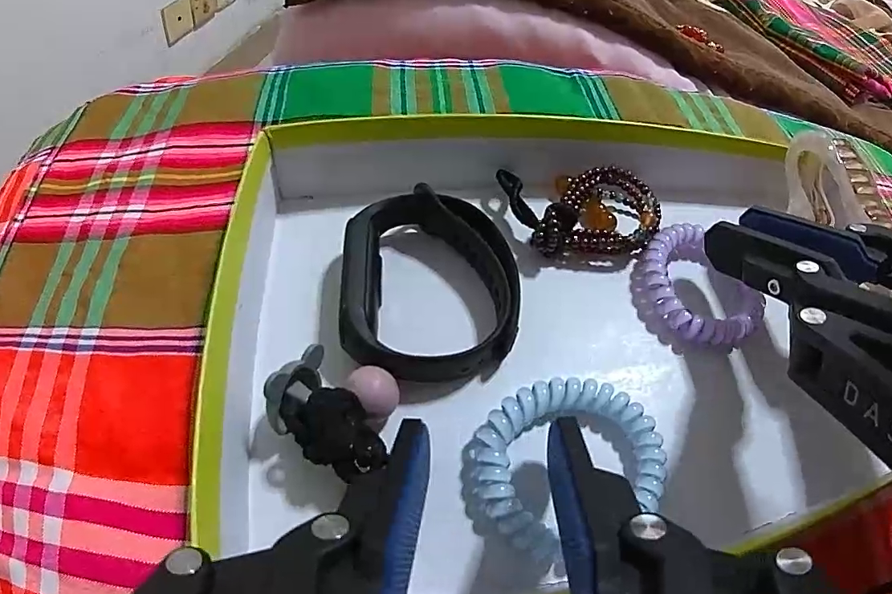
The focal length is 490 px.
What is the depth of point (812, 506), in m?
0.13
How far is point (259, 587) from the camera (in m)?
0.06
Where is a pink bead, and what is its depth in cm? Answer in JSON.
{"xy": [374, 385], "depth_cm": 12.5}
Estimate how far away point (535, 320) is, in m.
0.16
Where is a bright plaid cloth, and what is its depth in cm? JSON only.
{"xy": [67, 251], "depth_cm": 14.7}
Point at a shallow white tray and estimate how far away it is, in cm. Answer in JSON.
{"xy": [758, 457], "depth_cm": 14.0}
